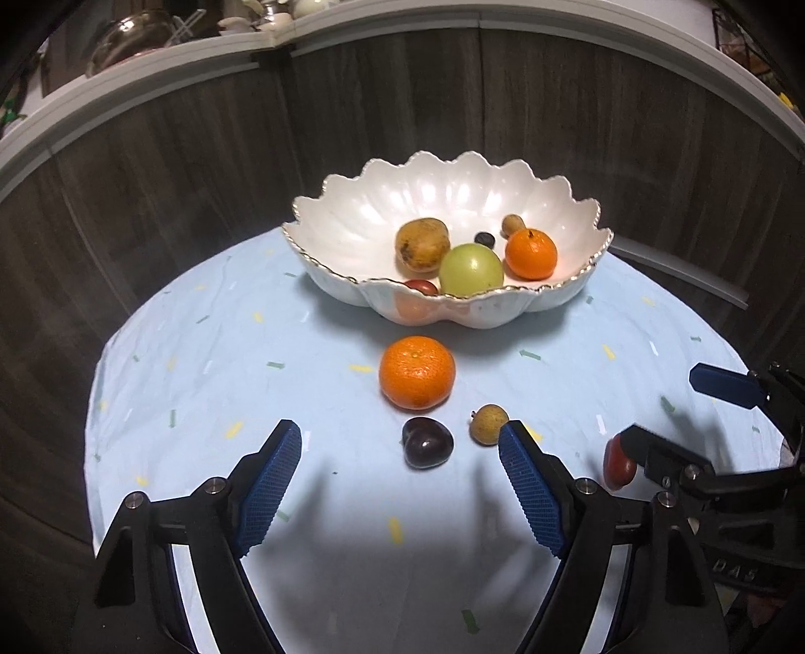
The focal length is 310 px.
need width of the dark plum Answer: Edge to edge, the dark plum spans 2.7 centimeters.
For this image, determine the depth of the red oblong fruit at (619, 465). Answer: The distance from the camera to the red oblong fruit at (619, 465) is 13.0 centimeters.
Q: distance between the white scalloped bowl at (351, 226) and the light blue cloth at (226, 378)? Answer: The real-world distance between the white scalloped bowl and the light blue cloth is approximately 19.9 centimeters.
